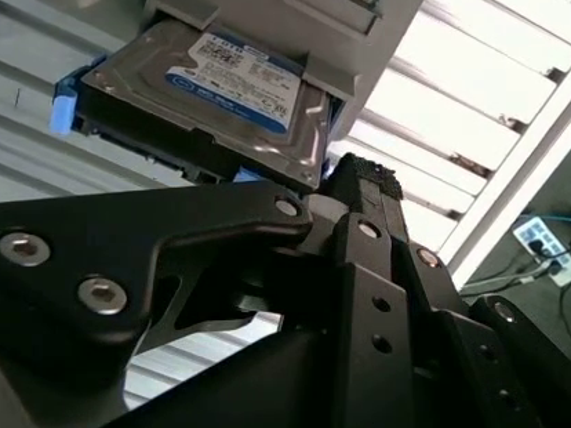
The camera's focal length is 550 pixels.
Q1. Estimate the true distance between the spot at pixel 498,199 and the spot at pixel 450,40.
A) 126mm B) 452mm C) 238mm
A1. A

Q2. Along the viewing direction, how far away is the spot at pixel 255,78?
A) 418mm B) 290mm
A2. B

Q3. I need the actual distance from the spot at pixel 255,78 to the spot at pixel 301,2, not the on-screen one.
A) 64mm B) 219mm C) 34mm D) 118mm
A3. A

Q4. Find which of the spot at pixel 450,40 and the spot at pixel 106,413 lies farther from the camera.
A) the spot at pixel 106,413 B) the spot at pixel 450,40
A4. B

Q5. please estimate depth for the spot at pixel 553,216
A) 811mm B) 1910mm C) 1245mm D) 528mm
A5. C

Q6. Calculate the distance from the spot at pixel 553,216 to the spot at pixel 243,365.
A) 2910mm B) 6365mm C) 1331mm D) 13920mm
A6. C

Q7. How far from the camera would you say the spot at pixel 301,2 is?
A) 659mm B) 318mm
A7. B

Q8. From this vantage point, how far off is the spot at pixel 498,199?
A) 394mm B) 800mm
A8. A

